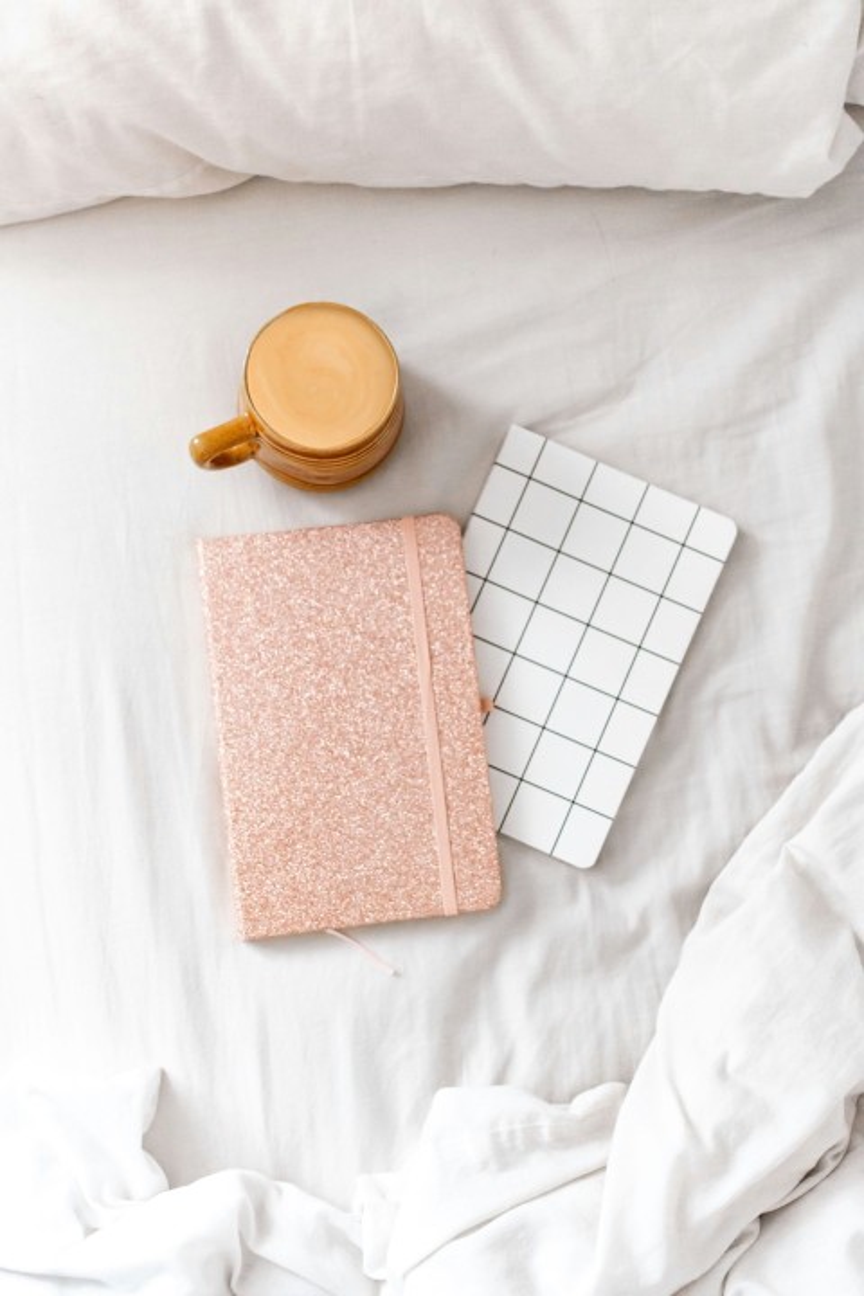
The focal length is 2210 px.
the rose gold glitter notebook at 348,724 observed depth = 116.8 cm
the mug rim at 359,436 camera depth = 111.0 cm
the amber glass mug at 312,400 camera depth = 111.1 cm
camera range to the spot at pixel 407,69 = 111.6 cm
the white grid notebook at 580,632 z distance from camera = 118.6 cm
the spot at pixel 407,69 to the mug rim at 359,436 straight line = 18.8 cm
est. distance the rose gold glitter notebook at 348,724 to the white grid notebook at 580,632 = 13.4 cm
